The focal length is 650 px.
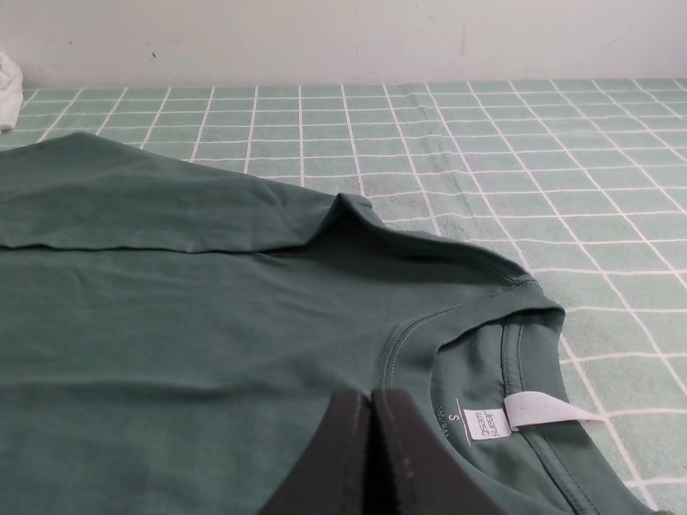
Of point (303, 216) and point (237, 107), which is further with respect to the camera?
point (237, 107)

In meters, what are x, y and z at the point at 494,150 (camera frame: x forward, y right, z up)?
(0.593, 0.137, 0.098)

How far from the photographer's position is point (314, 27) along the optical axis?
28.11 inches

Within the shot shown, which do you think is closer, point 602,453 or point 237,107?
point 602,453

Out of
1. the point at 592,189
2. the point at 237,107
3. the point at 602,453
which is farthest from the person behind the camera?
the point at 237,107

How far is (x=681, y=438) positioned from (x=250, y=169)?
380 mm

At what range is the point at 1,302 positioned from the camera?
38.8cm

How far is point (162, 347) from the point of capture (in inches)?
14.00

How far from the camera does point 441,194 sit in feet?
1.695

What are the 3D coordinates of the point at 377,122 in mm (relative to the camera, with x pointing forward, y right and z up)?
(650, 34, 135)

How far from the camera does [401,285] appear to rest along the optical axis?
1.336 ft

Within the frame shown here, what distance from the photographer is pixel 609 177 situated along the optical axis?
0.547m

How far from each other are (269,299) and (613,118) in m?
0.453

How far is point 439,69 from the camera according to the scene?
2.459ft

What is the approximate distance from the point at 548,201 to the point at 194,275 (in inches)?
10.95

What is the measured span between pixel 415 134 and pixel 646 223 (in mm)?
231

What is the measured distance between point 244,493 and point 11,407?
0.129 meters

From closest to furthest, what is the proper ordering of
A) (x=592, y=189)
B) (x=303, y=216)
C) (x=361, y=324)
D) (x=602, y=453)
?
1. (x=602, y=453)
2. (x=361, y=324)
3. (x=303, y=216)
4. (x=592, y=189)

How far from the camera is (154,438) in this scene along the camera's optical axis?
30.1cm

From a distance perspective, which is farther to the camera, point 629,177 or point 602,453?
point 629,177

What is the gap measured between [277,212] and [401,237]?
4.25 inches

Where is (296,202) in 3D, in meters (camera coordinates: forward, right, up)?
(0.480, -0.035, 0.040)

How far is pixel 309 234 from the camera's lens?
44.7 centimetres
